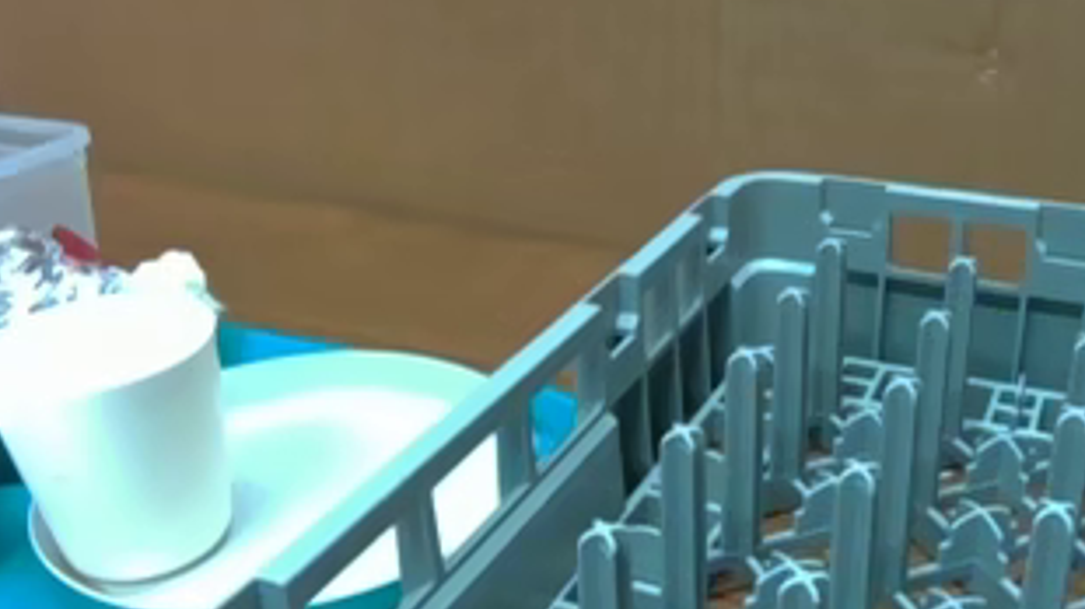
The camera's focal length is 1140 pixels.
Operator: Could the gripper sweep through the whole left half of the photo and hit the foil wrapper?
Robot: Yes.
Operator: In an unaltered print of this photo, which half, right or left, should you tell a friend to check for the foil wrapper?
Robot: Left.
